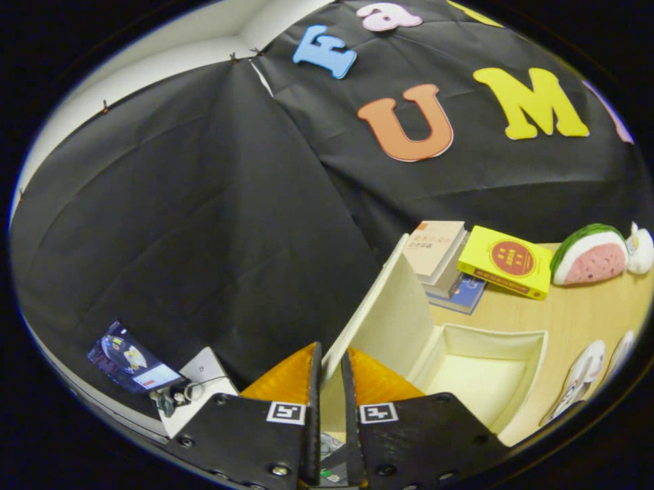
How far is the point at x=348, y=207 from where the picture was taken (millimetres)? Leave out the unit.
1014
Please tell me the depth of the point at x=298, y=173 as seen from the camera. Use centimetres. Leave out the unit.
85.9
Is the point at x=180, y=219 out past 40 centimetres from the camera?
yes
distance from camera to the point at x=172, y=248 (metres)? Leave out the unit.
0.662
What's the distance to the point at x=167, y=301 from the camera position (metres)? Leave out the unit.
0.667
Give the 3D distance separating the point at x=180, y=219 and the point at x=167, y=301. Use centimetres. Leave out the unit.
37.0
